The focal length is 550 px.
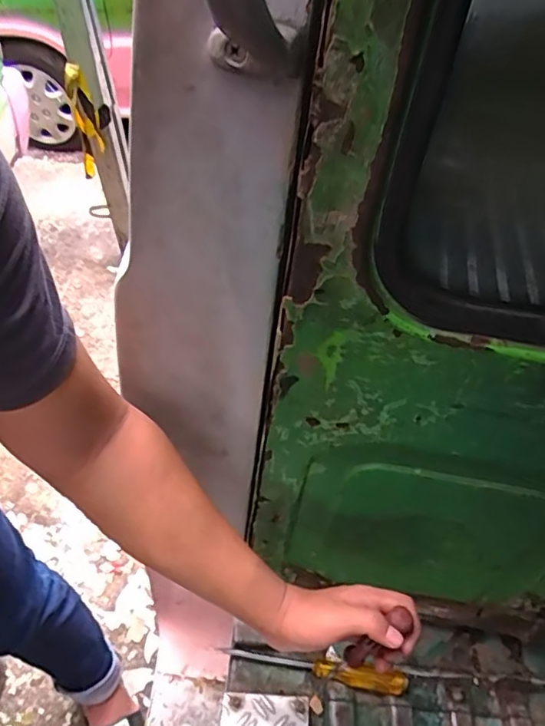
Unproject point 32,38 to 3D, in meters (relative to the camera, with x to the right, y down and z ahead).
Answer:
(-0.879, -1.189, 2.034)

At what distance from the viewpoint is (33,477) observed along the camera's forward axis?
52.22 inches

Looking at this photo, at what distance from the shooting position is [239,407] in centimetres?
51.5

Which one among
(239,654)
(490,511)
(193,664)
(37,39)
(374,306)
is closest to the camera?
(374,306)

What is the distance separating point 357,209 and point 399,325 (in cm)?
9.3

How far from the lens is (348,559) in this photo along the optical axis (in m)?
0.624

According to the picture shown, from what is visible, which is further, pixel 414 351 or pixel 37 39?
pixel 37 39

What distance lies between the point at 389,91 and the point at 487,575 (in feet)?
1.719

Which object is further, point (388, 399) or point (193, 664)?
point (193, 664)

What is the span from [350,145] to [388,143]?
0.020 m

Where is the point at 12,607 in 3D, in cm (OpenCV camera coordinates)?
(-31.8, 29.9, 67.8)

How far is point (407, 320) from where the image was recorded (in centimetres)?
37.9

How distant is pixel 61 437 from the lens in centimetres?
39.6

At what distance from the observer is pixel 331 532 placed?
59.0 cm

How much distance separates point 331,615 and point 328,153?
352 millimetres

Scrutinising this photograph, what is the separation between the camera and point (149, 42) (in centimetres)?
31.1

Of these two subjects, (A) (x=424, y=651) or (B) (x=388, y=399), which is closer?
(B) (x=388, y=399)

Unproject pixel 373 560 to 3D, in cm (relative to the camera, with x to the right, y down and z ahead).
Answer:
(11.1, 21.8, 61.2)

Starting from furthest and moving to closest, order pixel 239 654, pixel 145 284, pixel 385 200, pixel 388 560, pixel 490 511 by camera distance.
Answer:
1. pixel 239 654
2. pixel 388 560
3. pixel 490 511
4. pixel 145 284
5. pixel 385 200

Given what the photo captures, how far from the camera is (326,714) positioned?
637mm

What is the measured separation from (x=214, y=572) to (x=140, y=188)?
0.990 ft

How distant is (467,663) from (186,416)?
19.09 inches

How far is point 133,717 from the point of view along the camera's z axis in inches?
39.04
